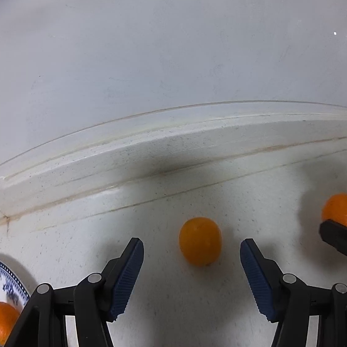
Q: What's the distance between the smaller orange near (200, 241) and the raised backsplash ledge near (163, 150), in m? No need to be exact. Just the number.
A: 0.09
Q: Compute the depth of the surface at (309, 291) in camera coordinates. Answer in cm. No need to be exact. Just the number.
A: 5
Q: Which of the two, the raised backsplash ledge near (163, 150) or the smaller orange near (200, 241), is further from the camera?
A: raised backsplash ledge
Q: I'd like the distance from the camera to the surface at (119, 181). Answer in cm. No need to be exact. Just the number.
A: 18
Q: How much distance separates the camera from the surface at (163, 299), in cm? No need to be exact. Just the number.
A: 11
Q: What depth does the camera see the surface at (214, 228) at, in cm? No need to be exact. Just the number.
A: 12
